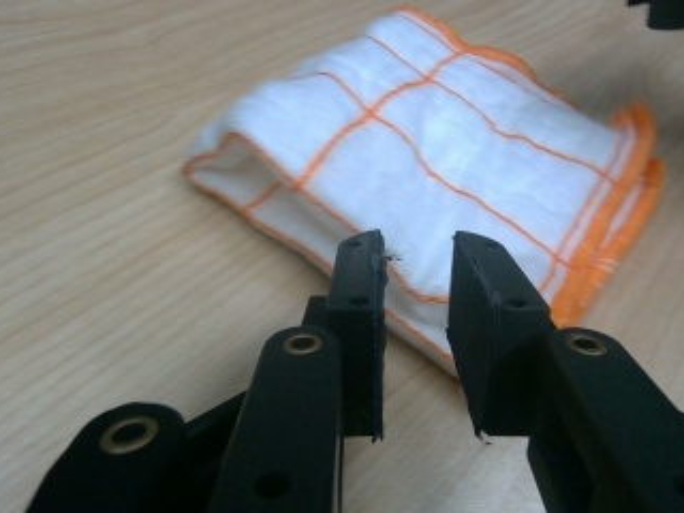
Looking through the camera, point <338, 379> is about 6.4 cm away.
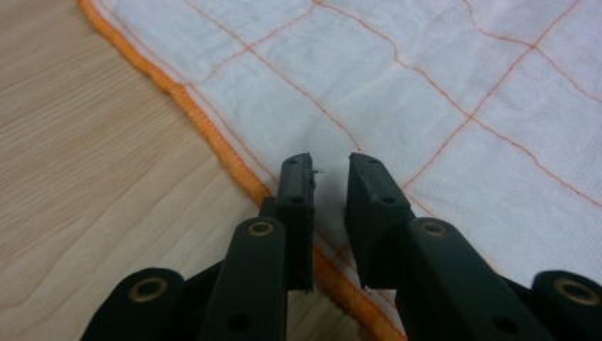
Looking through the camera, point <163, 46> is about 15.3 cm away.
